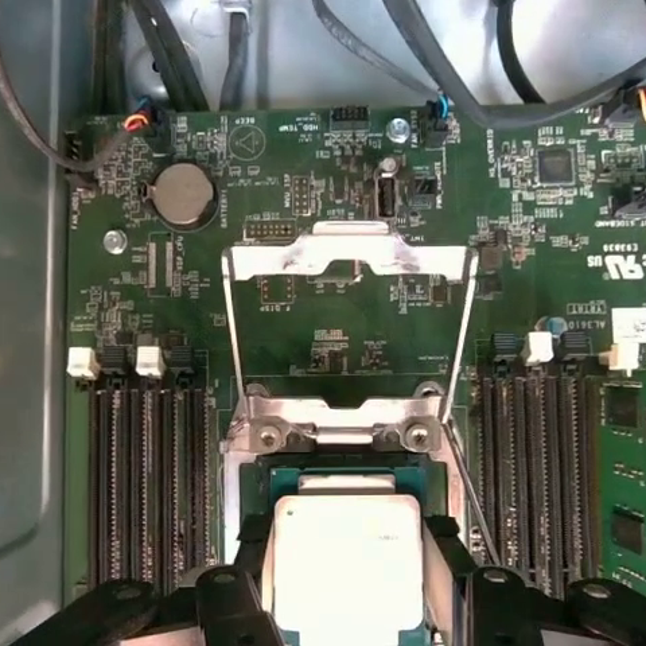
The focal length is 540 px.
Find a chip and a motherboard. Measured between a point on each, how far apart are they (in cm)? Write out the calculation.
Chip: at (553, 160), depth ≈ 17.5 cm
Motherboard: at (602, 400), depth ≈ 15.9 cm
Gap in the image plane ≈ 7.7 cm
Depth gap = 17.5 - 15.9 = 1.6 cm
Distance = sqrt(gap in the image plane^2 + depth gap^2) = sqrt(7.7^2 + 1.6^2) = 7.9 cm
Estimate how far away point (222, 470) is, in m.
0.169
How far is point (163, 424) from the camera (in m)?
0.170
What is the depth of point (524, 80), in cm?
18.0
